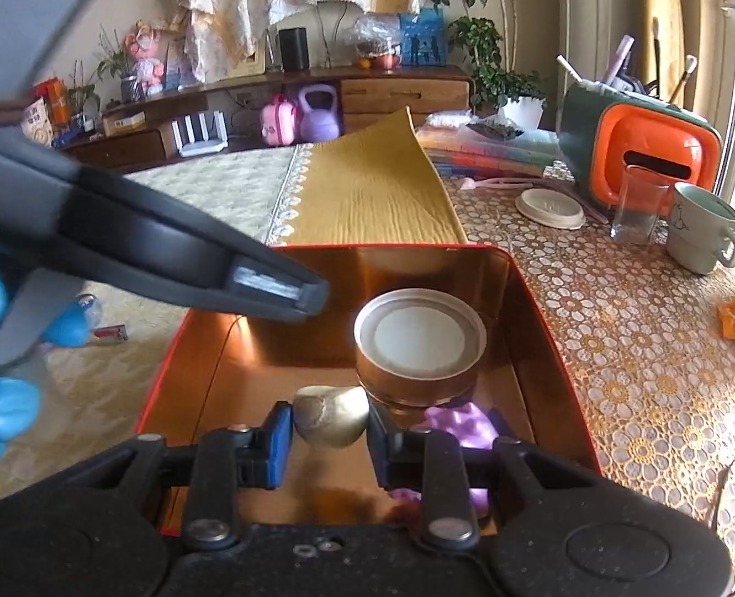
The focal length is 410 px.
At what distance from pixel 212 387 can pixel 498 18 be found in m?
1.746

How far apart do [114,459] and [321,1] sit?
1.922 m

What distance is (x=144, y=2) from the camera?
142.1 centimetres

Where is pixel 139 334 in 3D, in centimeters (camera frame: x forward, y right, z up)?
(27.8, -17.2, -2.7)

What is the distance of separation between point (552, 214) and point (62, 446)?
0.478 meters

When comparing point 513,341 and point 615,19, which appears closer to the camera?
point 513,341

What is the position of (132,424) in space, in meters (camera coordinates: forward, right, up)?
(0.212, -0.142, -0.076)

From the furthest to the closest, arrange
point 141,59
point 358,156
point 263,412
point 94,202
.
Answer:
point 141,59
point 358,156
point 263,412
point 94,202

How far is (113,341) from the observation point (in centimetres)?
27.3

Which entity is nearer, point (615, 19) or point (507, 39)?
point (615, 19)

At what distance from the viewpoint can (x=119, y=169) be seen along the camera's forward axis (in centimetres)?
169.5

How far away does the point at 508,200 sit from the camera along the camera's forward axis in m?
0.455

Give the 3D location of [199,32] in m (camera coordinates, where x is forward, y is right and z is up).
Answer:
(1.442, -0.718, 1.205)

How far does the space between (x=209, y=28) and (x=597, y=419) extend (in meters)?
1.976

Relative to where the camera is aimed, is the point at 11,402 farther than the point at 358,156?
No

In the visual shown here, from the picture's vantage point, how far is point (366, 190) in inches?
18.38

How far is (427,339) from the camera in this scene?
9.06 inches

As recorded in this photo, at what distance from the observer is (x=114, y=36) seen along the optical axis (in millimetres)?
1524

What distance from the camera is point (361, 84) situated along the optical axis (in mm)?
1435

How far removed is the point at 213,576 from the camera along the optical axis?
0.141 ft

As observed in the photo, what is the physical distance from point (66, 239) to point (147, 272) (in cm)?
1.8

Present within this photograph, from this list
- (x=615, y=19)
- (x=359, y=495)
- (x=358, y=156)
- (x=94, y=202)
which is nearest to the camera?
(x=94, y=202)

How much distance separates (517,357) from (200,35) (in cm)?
191.9
